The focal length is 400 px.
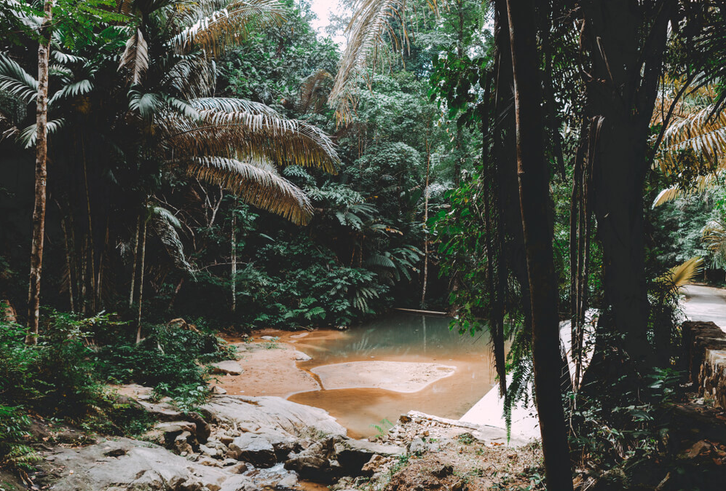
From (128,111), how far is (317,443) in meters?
6.06

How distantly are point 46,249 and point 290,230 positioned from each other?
8.57 m

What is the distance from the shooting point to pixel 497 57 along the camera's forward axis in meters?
1.58

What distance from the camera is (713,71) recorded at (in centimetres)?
219

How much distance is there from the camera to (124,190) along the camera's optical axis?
7.08 meters

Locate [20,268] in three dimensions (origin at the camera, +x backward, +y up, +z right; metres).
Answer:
(-7.78, -0.44, -6.65)

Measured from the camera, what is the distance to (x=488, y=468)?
3.30 metres

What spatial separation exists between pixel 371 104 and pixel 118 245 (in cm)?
1082

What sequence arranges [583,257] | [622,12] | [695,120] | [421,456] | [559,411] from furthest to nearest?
[695,120], [421,456], [622,12], [583,257], [559,411]

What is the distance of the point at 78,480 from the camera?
2830 millimetres

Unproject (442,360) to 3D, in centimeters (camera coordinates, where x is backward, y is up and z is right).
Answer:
(-1002, -287, 199)

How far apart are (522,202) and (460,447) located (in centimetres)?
361

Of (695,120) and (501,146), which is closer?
(501,146)

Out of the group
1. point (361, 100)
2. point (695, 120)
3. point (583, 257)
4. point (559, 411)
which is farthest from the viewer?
point (361, 100)

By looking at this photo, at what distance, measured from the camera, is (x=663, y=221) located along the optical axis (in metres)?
18.2

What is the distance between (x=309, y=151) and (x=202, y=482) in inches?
236

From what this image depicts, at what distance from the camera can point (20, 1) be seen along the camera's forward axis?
353 cm

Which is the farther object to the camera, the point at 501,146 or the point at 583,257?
the point at 583,257

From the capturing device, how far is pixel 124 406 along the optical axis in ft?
13.7

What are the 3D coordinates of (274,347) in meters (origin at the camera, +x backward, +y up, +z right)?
(-10.67, -2.73, -2.35)

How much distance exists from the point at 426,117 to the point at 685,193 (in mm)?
13091

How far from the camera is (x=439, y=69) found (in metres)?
3.44

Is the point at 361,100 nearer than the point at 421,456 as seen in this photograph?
No
